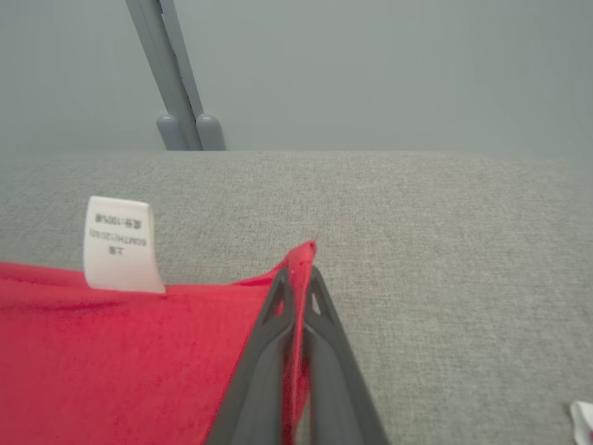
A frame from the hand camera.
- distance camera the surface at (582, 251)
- 15.3 cm
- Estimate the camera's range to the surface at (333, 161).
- 22.7 cm
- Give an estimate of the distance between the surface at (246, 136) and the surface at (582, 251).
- 50.1 cm
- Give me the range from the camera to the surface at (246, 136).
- 56.1 cm
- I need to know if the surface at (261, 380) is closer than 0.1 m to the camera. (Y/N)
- Y
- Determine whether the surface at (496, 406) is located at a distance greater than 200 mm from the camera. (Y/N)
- N
